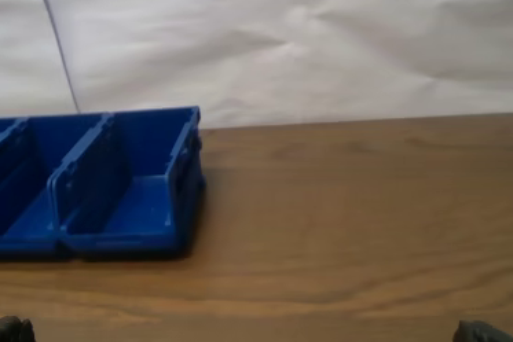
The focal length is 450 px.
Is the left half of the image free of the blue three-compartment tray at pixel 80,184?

no

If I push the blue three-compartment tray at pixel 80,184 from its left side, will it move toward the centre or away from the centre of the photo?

toward the centre

